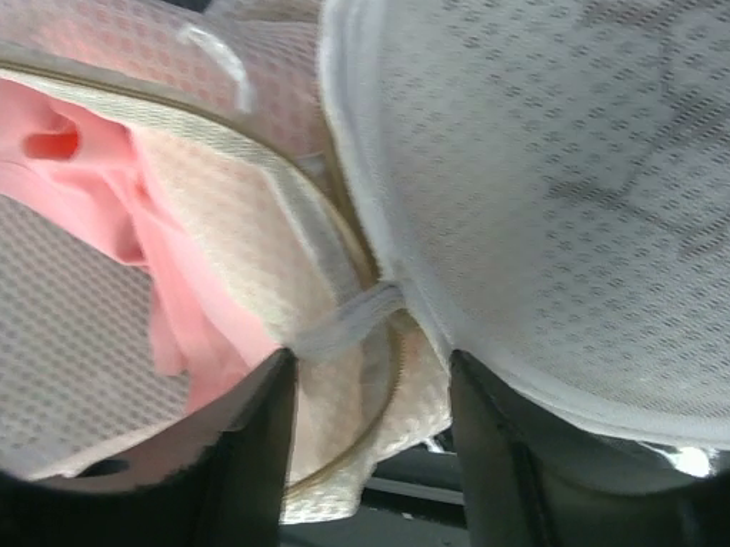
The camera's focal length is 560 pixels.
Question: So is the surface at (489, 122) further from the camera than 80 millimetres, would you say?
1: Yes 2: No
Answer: 1: Yes

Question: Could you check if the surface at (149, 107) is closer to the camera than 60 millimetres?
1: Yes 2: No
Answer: 2: No

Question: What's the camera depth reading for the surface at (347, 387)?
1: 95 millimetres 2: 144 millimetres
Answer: 2: 144 millimetres

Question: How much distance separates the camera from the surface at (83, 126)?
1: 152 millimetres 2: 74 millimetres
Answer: 1: 152 millimetres

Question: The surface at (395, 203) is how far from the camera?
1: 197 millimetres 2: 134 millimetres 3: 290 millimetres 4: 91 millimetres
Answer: 2: 134 millimetres

